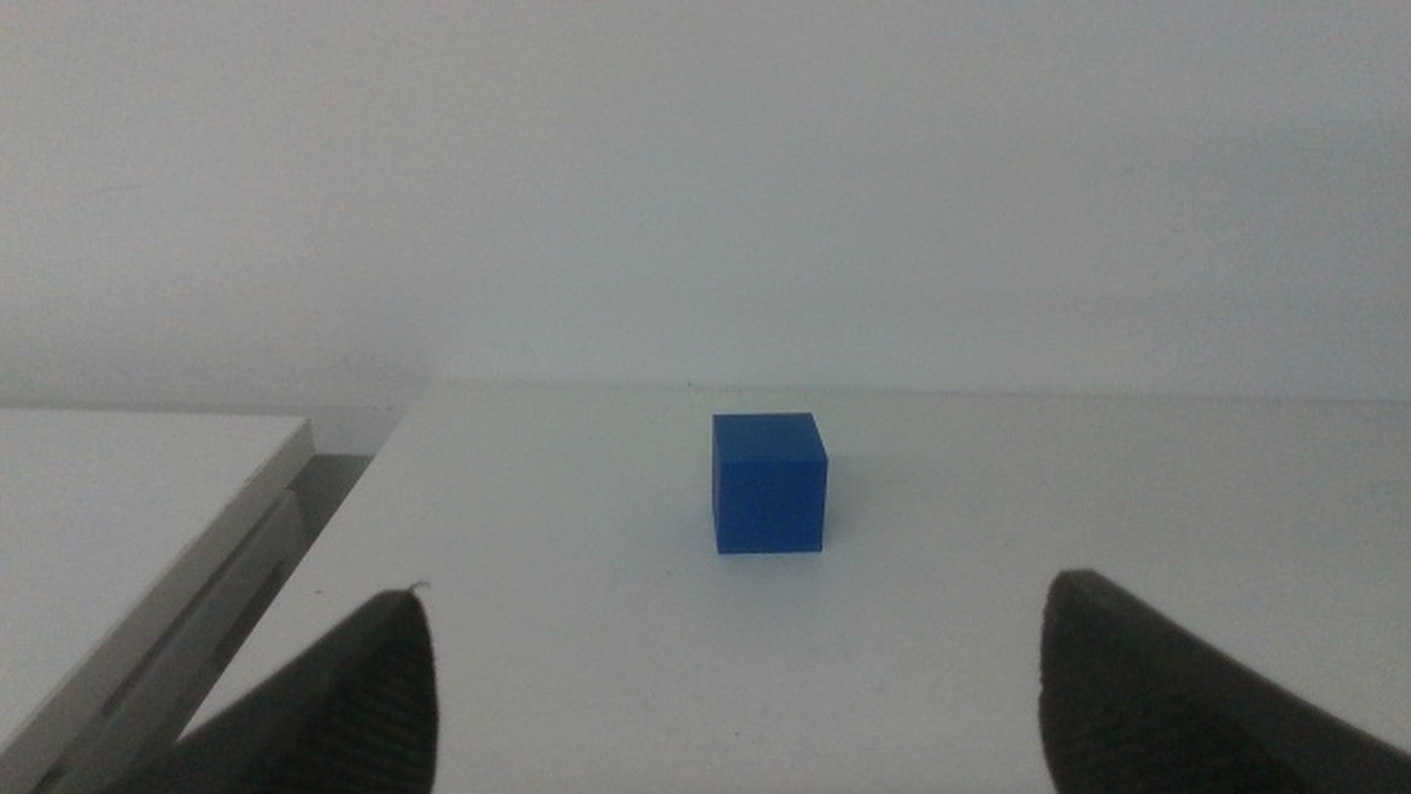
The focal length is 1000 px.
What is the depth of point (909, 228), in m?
0.59
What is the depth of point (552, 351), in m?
0.63
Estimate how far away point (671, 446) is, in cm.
56.4
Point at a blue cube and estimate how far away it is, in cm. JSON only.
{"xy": [772, 459], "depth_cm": 44.1}
